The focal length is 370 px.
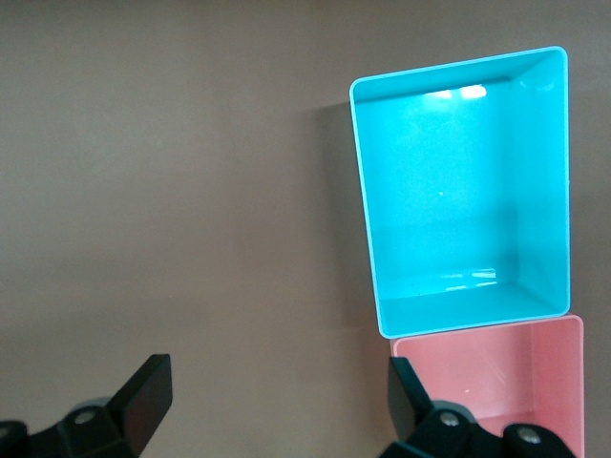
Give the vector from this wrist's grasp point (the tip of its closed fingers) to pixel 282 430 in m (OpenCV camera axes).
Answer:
(-0.032, 0.277, 0.452)

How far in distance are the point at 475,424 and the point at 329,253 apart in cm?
44.6

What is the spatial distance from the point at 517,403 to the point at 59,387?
75.3cm

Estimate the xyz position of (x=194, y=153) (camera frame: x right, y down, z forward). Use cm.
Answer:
(-16.2, -11.0, 52.6)

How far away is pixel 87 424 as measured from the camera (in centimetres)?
10.2

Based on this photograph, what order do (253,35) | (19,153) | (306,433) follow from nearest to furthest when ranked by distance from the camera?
(253,35)
(19,153)
(306,433)

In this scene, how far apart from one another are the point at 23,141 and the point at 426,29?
586 mm

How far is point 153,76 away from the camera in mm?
506

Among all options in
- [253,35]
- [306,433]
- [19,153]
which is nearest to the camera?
[253,35]

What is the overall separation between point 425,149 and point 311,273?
0.796ft

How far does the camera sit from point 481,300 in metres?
0.518

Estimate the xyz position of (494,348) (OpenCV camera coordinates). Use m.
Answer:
(0.291, 0.185, 0.573)

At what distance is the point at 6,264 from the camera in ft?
1.863

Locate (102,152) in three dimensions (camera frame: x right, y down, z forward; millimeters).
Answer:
(-296, -113, 529)

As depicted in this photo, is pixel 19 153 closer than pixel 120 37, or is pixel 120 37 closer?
pixel 120 37

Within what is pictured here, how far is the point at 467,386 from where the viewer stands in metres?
0.588

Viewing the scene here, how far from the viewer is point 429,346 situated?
0.575 m

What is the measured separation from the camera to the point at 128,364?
597mm

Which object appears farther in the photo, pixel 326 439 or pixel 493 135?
pixel 326 439

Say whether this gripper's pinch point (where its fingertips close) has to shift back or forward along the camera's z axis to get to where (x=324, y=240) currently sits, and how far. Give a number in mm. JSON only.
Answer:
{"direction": "forward", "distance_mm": 383}

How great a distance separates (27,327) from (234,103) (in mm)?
489

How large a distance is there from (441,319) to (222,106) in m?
0.414

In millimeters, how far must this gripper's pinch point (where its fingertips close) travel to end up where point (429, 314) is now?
389

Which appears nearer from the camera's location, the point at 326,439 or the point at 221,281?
the point at 221,281

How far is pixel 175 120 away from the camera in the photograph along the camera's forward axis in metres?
0.517

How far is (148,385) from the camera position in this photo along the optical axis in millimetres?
128

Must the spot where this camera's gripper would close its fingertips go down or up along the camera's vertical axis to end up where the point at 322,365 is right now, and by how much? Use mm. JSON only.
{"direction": "down", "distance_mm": 157}
